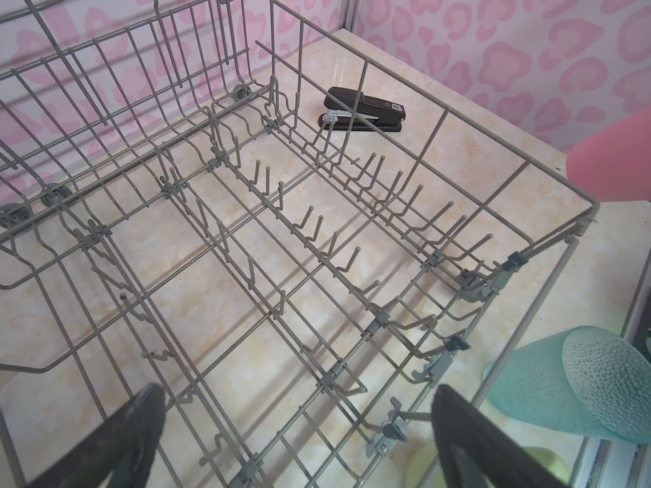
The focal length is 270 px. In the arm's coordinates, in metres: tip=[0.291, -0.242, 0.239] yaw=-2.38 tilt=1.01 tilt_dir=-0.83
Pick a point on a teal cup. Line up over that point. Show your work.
Teal cup: at (591, 380)
Going straight down, the gripper lands at: (283, 414)
Gap right in the image ~ 0.237 m
Gap up in the image ~ 0.018 m
Image right, in the arm's axes = (cos(yaw), sin(yaw)) = (cos(-2.38), sin(-2.38)) = (-0.724, -0.690)
Image up, in the arm's axes = (-sin(yaw), cos(yaw)) = (0.690, -0.724)
Move = gap right * image right + gap up * image up = 0.237 * (-0.724, -0.690) + 0.018 * (0.690, -0.724) = (-0.159, -0.177) m
Goal = tip + move = (0.291, -0.242) + (-0.159, -0.177) = (0.132, -0.419) m
Length of the move = sqrt((-0.159)**2 + (-0.177)**2) = 0.238 m
Lined up before the move (within 0.02 m)? 0.238 >= 0.02, so no
